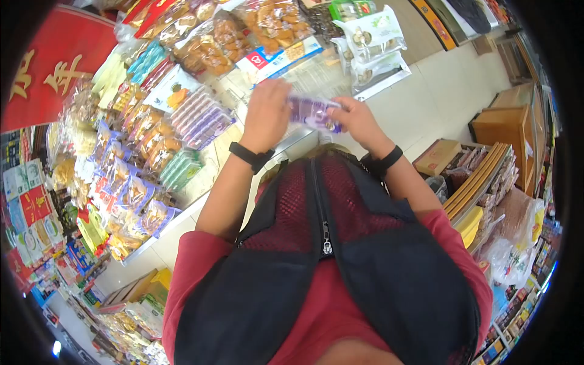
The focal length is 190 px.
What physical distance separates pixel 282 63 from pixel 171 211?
58.2 centimetres

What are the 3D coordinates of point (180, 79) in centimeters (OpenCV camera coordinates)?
(-28.0, -27.8, 41.2)

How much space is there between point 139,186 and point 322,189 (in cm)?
55.7

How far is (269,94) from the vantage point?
1.031 ft

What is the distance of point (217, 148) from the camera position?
571 mm

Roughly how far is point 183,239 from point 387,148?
1.352ft

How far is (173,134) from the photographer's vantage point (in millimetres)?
493

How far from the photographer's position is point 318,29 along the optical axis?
41.9 centimetres

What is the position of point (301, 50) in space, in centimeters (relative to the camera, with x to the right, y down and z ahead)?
(5.8, -36.1, 43.4)

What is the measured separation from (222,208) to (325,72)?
47.7 cm

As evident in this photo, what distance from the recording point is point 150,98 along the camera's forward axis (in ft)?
1.33

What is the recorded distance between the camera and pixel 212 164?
581mm

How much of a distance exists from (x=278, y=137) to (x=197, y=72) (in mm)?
399

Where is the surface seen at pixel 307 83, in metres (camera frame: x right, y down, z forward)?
(0.079, -0.288, 0.506)

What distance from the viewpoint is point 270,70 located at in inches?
17.83

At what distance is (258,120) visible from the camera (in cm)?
32.1

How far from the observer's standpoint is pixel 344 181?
0.903 feet

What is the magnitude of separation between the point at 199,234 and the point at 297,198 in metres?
0.19
